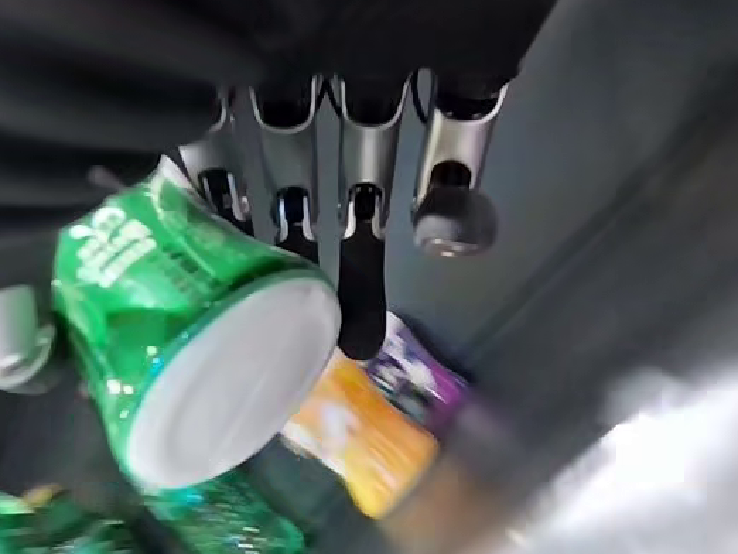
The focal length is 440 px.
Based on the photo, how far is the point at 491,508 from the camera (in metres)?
0.178

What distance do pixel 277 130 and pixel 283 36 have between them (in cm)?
5.4

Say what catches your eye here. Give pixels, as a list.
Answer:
- green cup (197, 341)
- orange cup (359, 448)

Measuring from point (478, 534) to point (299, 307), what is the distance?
0.132 meters

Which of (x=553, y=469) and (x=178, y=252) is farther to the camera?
(x=553, y=469)

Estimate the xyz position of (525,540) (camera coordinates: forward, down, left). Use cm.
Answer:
(15.9, 9.3, -5.5)

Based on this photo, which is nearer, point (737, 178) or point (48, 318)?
point (48, 318)

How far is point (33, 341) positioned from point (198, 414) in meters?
0.038

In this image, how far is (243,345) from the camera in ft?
0.300

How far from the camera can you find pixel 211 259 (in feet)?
0.278

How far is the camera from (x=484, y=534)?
0.169 metres

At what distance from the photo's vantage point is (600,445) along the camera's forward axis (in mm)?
156

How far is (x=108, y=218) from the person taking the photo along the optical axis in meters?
0.089

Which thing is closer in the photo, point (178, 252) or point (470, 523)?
point (178, 252)

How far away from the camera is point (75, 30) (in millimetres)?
46

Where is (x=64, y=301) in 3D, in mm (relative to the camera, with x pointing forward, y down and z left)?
(91, 5, 66)

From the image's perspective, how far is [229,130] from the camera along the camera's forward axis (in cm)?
12.0

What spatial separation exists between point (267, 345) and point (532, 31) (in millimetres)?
77
